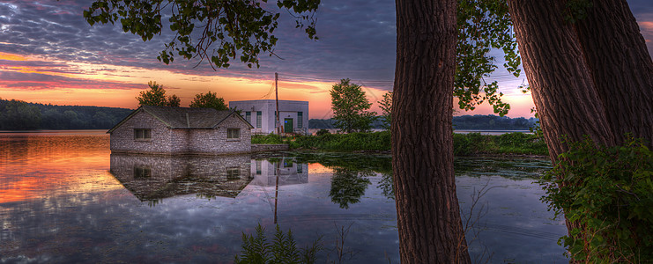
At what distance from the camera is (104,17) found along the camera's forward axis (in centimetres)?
446

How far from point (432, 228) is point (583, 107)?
185 cm

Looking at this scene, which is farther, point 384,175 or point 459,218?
point 384,175

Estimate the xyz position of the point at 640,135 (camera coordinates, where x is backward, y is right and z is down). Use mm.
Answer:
(-3473, 2912, 37)

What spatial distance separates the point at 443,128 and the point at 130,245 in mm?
6799

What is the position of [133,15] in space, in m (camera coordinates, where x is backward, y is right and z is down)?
(-4.61, -2.38, -1.44)

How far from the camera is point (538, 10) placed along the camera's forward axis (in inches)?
145

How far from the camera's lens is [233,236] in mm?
8070

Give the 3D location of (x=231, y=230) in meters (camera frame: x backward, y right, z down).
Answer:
(-8.51, -2.16, 2.23)

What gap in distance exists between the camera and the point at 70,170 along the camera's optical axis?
21.1 meters

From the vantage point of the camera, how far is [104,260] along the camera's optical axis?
6.50m

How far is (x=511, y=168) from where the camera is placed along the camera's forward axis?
70.0 feet

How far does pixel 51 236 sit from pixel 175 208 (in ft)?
10.4

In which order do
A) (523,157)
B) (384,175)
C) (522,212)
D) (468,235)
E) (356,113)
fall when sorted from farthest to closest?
(356,113)
(523,157)
(384,175)
(522,212)
(468,235)

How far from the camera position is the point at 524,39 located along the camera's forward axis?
149 inches

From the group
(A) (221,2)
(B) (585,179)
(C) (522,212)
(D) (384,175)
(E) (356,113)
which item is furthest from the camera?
(E) (356,113)

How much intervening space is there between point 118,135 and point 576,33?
3513 centimetres

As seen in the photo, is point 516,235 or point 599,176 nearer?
point 599,176

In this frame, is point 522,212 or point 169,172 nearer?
point 522,212

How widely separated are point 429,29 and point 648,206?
6.73ft

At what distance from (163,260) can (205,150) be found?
81.7 ft

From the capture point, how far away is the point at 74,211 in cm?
1048

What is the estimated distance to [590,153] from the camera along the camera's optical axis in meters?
3.16
